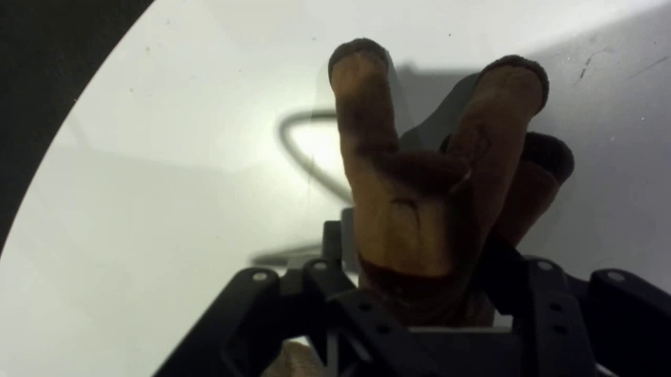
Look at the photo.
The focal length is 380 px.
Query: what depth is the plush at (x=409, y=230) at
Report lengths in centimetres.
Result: 14.1 cm
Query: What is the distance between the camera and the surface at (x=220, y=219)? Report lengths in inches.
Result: 9.0 in
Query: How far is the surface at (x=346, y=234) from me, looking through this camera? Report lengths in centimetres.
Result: 21.8 cm
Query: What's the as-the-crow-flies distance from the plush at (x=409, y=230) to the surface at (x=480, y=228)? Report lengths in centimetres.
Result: 2.7 cm
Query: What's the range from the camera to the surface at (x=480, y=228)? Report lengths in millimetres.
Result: 144 mm
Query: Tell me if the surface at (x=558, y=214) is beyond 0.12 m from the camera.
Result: yes
